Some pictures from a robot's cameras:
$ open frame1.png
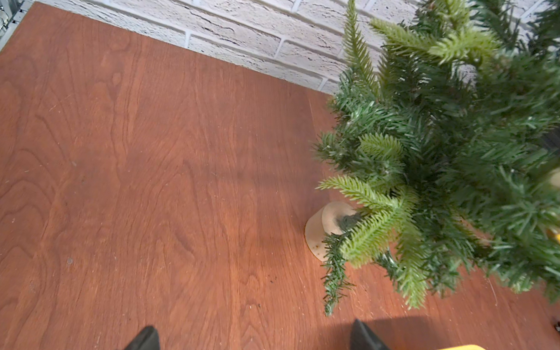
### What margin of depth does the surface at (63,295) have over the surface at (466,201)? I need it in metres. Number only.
0.038

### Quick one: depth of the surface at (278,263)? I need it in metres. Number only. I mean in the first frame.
0.360

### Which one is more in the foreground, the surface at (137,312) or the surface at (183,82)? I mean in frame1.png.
surface at (137,312)

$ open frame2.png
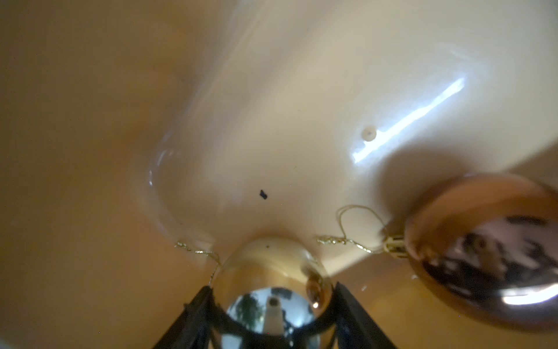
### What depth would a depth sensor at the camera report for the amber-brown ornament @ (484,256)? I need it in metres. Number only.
0.062

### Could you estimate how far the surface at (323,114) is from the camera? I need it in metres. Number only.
0.082

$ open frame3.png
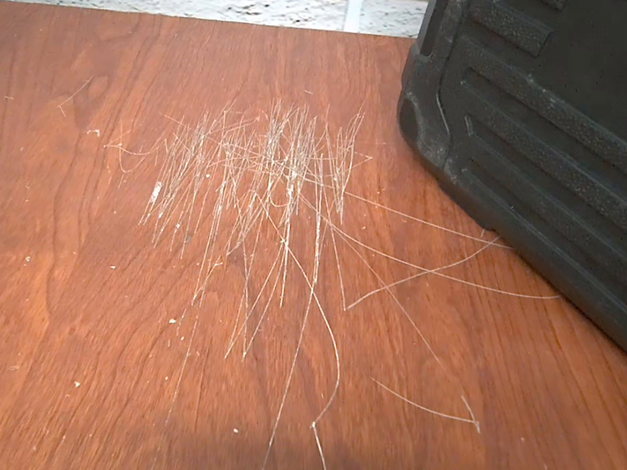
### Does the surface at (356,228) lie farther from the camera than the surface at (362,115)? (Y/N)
N

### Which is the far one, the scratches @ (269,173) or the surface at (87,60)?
surface at (87,60)

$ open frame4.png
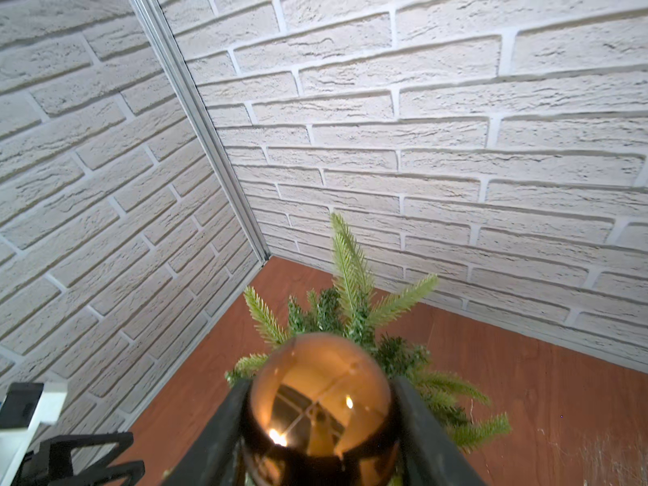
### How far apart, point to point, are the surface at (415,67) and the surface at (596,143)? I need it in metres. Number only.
0.235

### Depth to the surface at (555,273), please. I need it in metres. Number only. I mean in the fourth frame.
0.455

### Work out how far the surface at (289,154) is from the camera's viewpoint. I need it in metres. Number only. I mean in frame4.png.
0.622

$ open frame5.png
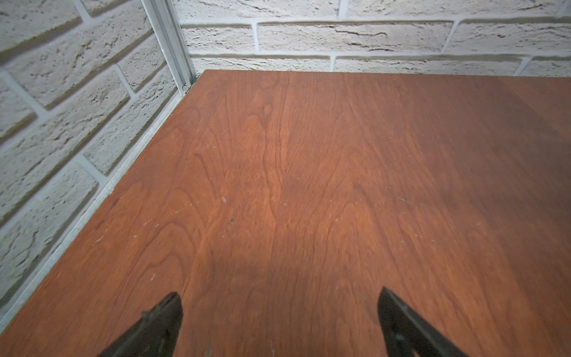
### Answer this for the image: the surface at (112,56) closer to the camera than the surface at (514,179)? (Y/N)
N

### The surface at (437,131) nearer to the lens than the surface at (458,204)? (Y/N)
N

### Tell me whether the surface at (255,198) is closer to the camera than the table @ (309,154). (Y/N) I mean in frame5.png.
Y

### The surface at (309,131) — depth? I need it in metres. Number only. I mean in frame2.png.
0.086

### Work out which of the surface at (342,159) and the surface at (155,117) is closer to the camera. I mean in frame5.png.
surface at (342,159)

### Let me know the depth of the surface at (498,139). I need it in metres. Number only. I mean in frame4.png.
0.378

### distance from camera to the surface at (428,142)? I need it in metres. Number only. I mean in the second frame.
0.081

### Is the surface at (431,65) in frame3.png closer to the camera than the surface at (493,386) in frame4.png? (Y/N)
Y

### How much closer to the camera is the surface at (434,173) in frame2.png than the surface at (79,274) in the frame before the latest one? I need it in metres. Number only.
0.448

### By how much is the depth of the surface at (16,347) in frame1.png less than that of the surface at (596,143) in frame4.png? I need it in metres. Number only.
0.110

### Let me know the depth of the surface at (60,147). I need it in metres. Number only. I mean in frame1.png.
0.307

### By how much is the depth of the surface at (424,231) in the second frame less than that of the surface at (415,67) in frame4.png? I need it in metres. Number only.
0.305

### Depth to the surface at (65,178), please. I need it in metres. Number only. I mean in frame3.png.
0.236

